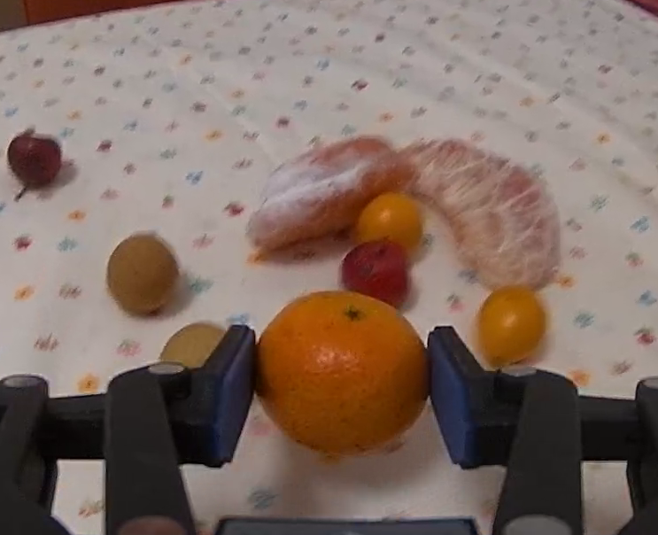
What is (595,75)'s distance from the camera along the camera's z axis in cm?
39.0

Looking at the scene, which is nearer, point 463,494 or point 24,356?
point 463,494

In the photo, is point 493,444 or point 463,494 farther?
point 463,494

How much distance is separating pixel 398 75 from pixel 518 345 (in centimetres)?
21.0

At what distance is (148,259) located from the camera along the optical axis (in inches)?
8.50

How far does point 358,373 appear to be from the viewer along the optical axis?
13.2 cm

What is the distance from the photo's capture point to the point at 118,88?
343 millimetres

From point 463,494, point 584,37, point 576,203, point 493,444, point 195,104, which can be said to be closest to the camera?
point 493,444

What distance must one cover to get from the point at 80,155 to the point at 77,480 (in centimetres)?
17.1

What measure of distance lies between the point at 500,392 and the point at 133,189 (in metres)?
0.210

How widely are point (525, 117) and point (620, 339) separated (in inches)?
6.29

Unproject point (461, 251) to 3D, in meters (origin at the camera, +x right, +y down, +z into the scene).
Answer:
(0.052, -0.006, 0.255)

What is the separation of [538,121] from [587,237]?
9.9 cm

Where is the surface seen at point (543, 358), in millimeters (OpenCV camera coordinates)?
(73, 33, 218)

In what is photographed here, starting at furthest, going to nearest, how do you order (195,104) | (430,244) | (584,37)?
1. (584,37)
2. (195,104)
3. (430,244)

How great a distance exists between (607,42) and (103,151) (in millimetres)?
362

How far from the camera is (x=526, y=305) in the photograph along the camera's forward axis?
21.0cm

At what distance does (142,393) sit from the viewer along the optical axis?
0.100m

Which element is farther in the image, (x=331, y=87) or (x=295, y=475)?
(x=331, y=87)

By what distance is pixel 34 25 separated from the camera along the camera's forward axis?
30.11 inches

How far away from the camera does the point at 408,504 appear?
17.7cm

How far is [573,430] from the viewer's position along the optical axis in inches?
3.36

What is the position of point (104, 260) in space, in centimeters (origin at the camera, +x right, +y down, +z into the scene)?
(-8.6, -0.1, 24.1)
